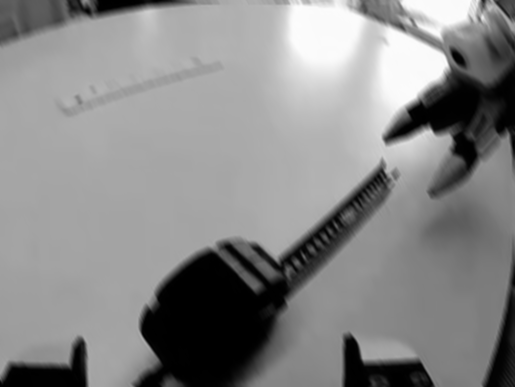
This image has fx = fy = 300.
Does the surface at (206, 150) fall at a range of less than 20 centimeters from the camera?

no

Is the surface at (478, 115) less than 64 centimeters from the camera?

yes

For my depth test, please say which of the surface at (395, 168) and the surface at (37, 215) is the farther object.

The surface at (395, 168), by depth.

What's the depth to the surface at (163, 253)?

Roughly 23.2 centimeters from the viewpoint.

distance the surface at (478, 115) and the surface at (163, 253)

roughly 34.4 centimeters

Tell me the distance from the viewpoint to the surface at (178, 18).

Estimated at 75.2 centimeters.

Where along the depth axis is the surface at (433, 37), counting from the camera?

241.0 centimeters or so.

